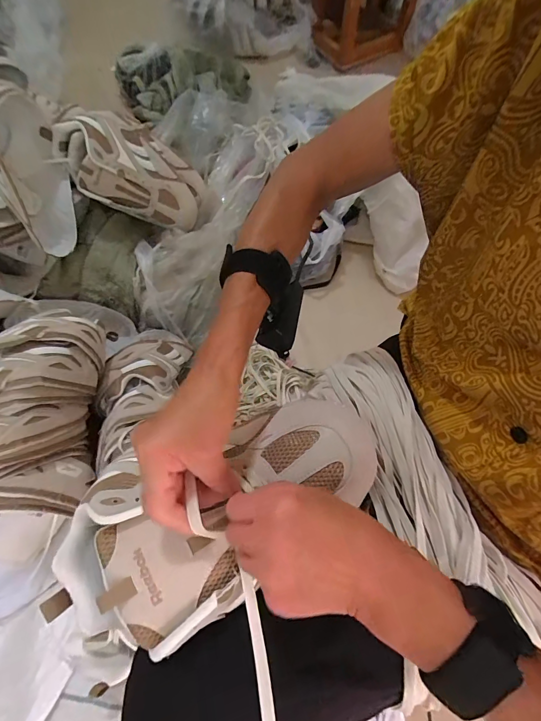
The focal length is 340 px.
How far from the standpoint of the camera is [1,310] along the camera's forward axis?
1.873 feet

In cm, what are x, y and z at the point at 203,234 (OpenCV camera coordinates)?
(-13.6, -25.7, 68.6)

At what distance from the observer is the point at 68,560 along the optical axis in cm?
27.4

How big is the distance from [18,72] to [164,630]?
1231mm

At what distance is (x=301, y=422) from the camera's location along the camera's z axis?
299 millimetres

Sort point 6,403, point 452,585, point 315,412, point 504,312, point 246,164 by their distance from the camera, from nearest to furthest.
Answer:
point 452,585 < point 504,312 < point 315,412 < point 6,403 < point 246,164

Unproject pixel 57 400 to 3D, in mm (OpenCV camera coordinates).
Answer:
(-328, 61, 519)

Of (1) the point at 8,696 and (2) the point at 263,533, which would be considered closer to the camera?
(2) the point at 263,533

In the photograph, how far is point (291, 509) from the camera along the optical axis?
0.657 feet

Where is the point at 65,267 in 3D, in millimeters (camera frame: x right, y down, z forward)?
(-420, -190, 689)

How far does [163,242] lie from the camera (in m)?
0.709

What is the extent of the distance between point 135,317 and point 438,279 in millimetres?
610

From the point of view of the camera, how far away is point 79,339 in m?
0.546

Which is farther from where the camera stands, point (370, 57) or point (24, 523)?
point (370, 57)

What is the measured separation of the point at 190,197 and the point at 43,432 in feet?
1.707

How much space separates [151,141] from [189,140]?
0.698 ft

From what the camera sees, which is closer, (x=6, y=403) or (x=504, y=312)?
(x=504, y=312)

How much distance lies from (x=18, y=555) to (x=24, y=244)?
583mm

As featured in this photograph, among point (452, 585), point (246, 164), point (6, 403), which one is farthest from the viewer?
point (246, 164)

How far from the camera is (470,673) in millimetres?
164

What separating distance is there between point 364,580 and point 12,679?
64.8 centimetres

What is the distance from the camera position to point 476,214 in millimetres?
250

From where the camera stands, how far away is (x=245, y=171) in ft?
2.476
